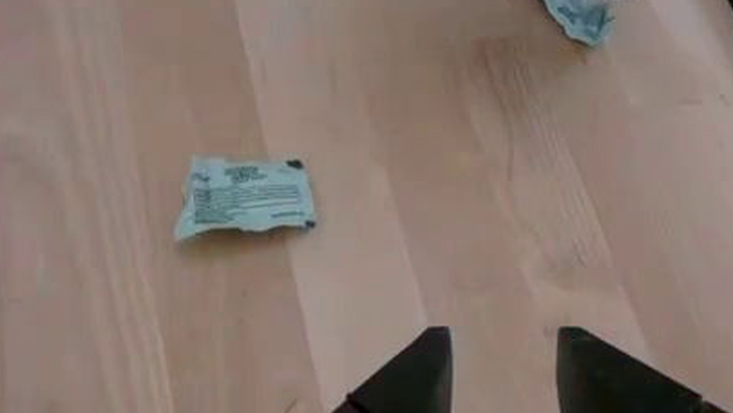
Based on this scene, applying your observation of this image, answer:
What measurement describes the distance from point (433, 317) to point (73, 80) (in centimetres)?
16.6

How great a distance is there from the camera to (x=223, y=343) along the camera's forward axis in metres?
0.21

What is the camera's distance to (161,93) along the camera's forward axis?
249 mm

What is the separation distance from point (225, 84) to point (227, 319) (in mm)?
101

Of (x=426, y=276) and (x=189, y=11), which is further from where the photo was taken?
(x=189, y=11)

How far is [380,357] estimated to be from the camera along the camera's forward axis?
0.21 meters

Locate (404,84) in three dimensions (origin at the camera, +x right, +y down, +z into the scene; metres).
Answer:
(0.018, -0.056, 0.274)

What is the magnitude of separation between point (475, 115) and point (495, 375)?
0.398 feet

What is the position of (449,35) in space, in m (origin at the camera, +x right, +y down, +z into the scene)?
(0.042, -0.084, 0.293)

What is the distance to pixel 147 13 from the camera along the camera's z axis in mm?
265

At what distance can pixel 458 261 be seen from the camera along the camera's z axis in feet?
0.78

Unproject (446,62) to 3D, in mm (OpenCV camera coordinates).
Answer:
(39, -69, 284)

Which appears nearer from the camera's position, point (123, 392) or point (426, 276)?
point (123, 392)

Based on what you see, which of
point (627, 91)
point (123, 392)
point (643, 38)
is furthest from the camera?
point (643, 38)

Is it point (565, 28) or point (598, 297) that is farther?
point (565, 28)

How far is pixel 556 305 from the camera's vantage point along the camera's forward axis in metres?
0.24

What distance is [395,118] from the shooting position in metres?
0.26

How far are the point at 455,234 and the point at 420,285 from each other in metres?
0.03

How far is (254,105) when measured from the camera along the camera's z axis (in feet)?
0.83

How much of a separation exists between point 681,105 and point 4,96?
0.31 m

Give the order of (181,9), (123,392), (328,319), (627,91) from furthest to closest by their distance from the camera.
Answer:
1. (627,91)
2. (181,9)
3. (328,319)
4. (123,392)

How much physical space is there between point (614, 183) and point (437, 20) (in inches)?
4.67

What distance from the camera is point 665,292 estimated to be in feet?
0.82
